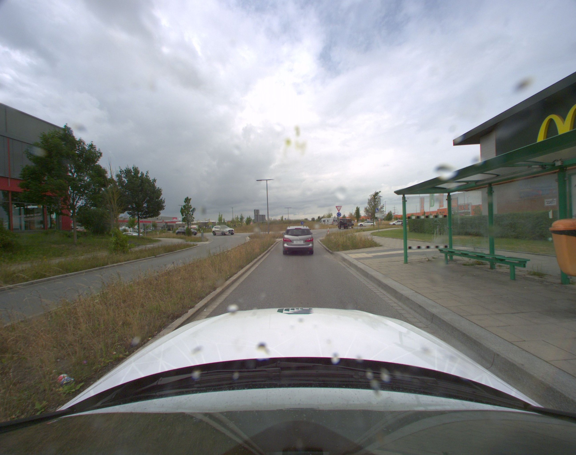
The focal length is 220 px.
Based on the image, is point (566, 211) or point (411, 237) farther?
point (411, 237)

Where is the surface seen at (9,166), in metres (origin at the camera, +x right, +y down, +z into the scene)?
(-23.97, -5.01, 18.27)

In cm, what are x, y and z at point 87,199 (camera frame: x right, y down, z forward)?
(-1766, -226, 1865)

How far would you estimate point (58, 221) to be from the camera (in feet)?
72.5

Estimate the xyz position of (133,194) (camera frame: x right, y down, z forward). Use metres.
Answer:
(-16.71, -3.31, 22.68)

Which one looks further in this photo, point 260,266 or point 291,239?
point 291,239

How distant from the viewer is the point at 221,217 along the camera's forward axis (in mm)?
78985

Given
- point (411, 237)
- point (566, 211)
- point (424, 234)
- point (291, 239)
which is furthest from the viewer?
point (424, 234)

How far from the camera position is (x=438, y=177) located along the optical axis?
510 cm

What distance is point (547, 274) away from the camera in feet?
15.4

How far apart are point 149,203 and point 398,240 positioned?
2549 cm

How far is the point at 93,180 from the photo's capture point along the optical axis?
16.6m

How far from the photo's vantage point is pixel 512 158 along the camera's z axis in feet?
11.4

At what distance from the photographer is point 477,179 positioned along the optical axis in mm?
5762

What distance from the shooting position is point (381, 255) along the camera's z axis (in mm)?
9039

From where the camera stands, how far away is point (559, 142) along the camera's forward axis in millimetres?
2811

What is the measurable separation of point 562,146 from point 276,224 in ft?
134

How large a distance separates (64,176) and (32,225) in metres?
13.0

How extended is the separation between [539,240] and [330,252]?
948cm

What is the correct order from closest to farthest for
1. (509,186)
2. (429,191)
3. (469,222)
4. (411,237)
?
(509,186) → (429,191) → (469,222) → (411,237)

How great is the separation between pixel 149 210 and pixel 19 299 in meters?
21.1

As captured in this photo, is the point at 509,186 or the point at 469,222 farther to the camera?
the point at 469,222

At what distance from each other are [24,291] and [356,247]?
43.4 feet
